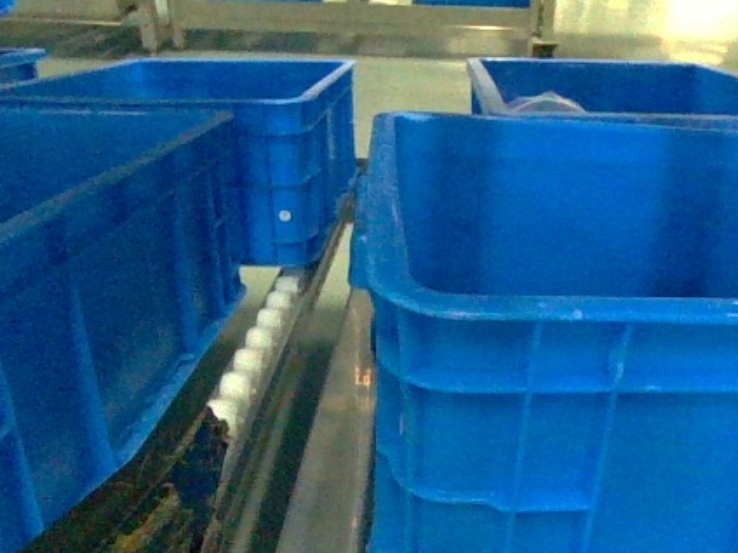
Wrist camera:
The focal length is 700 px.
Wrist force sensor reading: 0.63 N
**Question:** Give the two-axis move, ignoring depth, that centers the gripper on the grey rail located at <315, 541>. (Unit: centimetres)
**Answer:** 7.7 to the left / 21.0 down

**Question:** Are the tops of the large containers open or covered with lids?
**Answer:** The containers are open at the top, with no lids on them.

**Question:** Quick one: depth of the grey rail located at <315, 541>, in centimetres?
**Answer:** 33.4

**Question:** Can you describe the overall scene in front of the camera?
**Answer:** Several large blue plastic crates stand in two rows, with a narrow gap between them. A line of white rollers and metal rails runs along the gap, and a metal frame is visible in the background.

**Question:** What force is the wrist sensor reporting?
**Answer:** The wrist sensor is reporting a force of 0.63 N.

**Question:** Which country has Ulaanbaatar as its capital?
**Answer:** Ulaanbaatar is the capital of Mongolia.

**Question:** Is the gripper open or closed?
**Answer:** Can't tell; no gripper is clearly visible.

